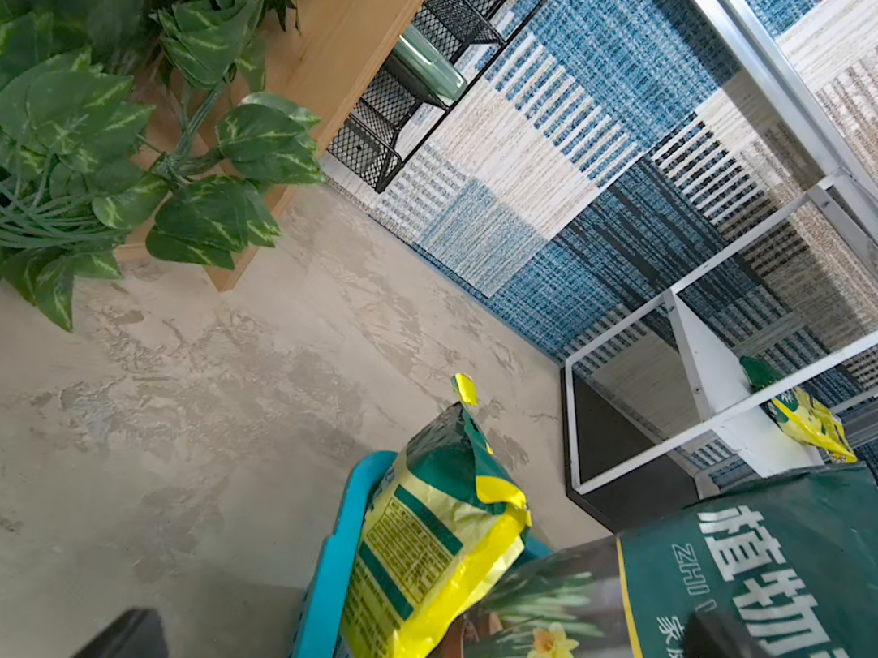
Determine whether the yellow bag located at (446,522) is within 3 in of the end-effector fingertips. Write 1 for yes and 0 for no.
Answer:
0
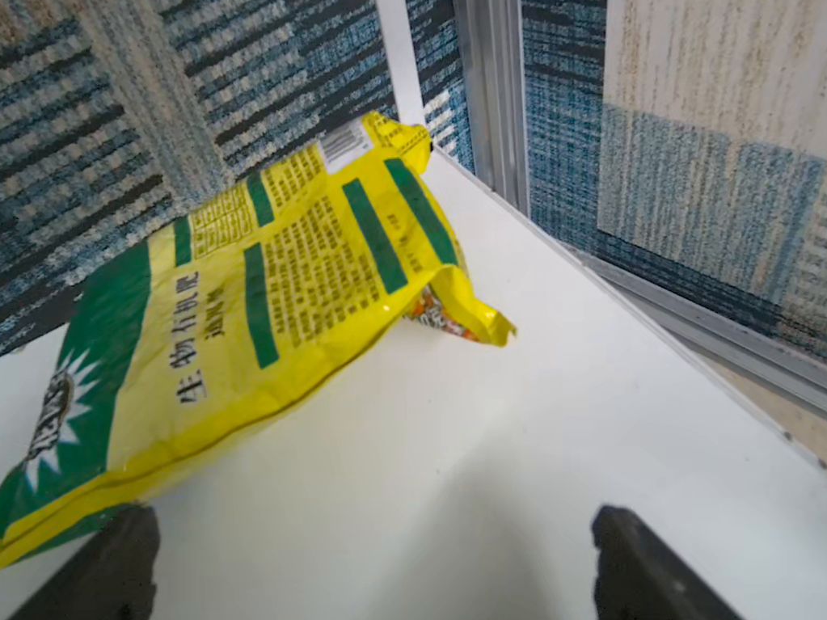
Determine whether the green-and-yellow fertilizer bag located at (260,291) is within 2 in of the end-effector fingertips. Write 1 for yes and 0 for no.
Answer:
0
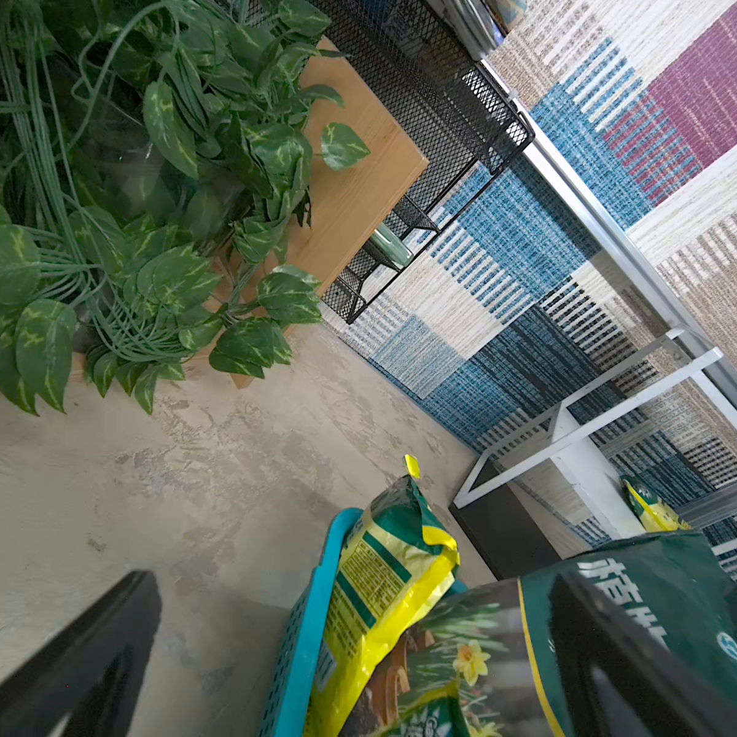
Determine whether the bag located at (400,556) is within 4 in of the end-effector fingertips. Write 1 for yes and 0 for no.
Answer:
0
